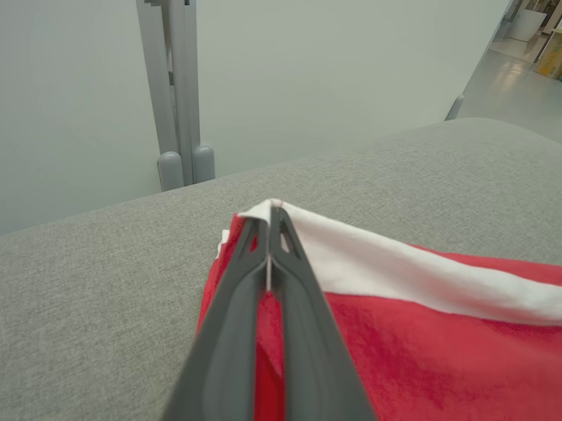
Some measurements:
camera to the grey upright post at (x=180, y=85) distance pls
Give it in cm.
approx. 43.9 centimetres
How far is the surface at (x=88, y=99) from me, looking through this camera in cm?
approx. 37.2 centimetres
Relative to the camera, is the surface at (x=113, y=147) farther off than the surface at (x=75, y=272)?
yes
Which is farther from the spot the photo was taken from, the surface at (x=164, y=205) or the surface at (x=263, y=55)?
the surface at (x=263, y=55)
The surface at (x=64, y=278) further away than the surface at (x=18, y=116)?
no
